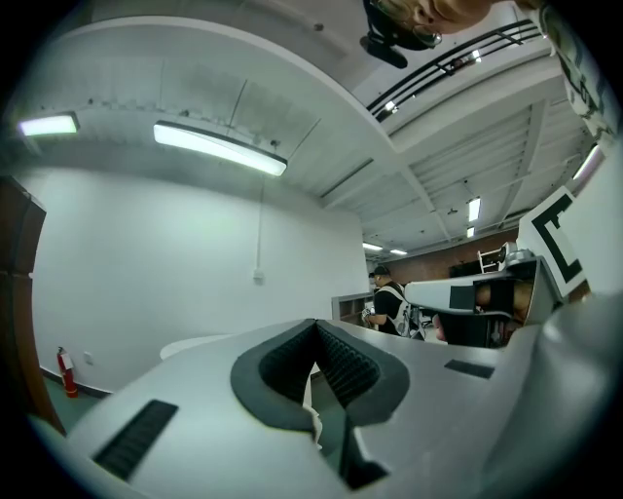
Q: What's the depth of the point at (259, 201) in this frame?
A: 166 cm
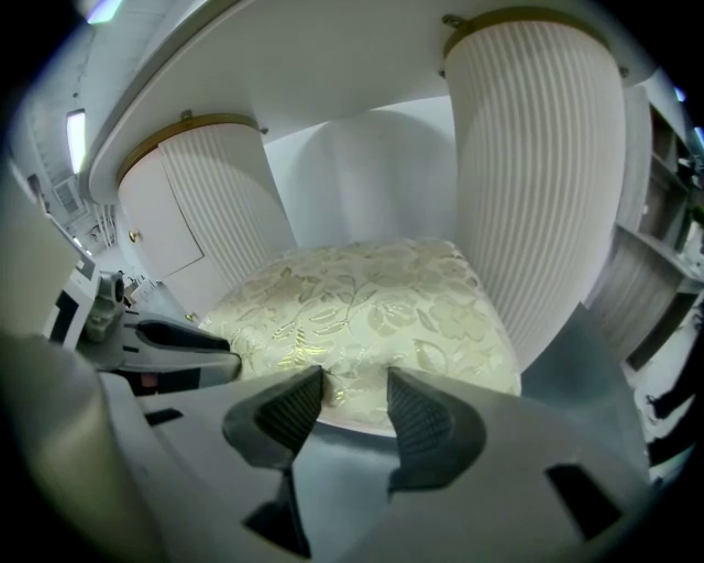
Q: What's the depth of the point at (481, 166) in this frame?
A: 16 cm
